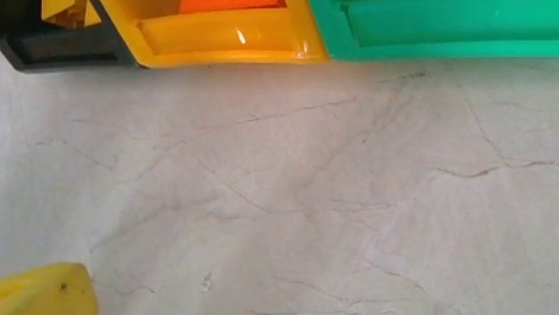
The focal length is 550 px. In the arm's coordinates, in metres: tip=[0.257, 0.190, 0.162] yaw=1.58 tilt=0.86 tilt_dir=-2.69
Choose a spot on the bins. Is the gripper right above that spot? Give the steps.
Bins: pixel (463, 18)
Where the gripper would land: (519, 265)
Offset right in the image ≈ -0.004 m
Offset up in the image ≈ 0.091 m
Image right, in the arm's axes = (cos(yaw), sin(yaw)) = (cos(1.58), sin(1.58)) = (-0.009, 1.000)
Image up, in the arm's axes = (-sin(yaw), cos(yaw)) = (-1.000, -0.009)
Move = offset right × image right + offset up × image up = -0.004 × (-0.009, 1.000) + 0.091 × (-1.000, -0.009) = (-0.091, -0.005) m
Target = tip + move = (0.257, 0.190) + (-0.091, -0.005) = (0.166, 0.185) m
Length of the move = √((-0.091)² + (-0.005)²) = 0.091 m
Lined up (within 0.02 m)? 0.091 ≥ 0.02, so no
